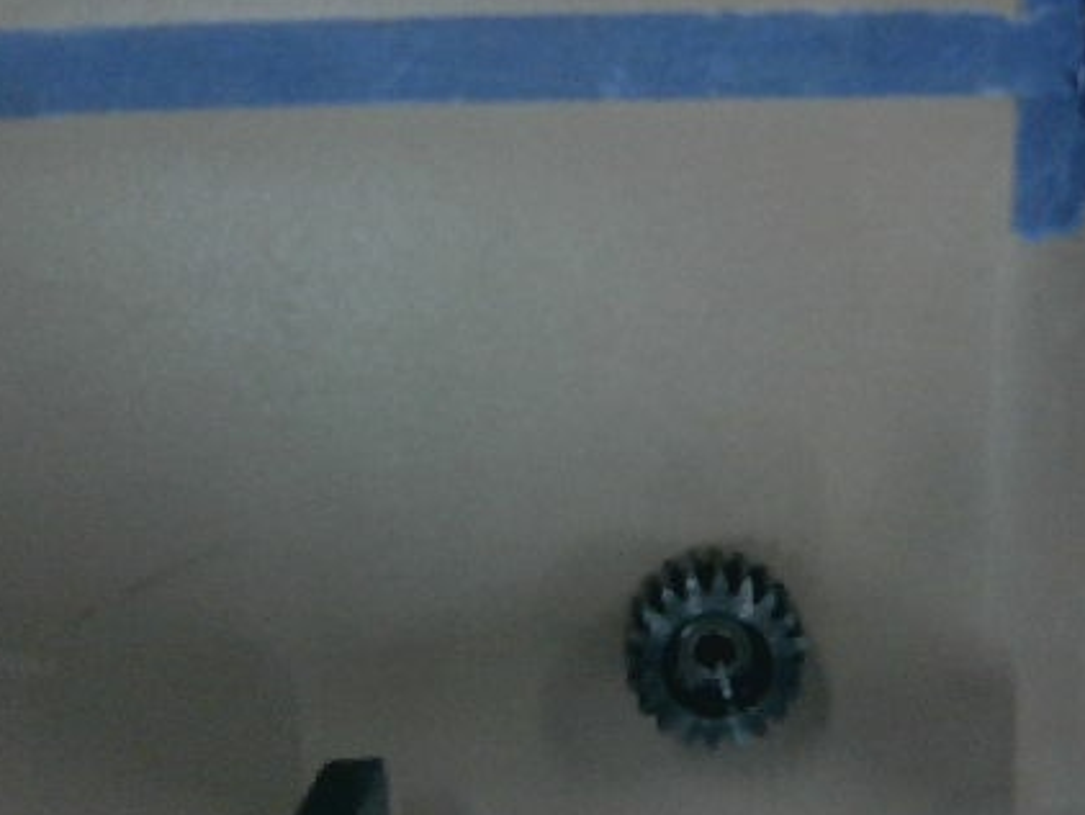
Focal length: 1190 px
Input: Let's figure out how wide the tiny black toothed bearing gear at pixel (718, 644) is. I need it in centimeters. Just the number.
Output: 2.2
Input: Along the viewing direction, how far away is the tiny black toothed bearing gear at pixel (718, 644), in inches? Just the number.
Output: 5.8
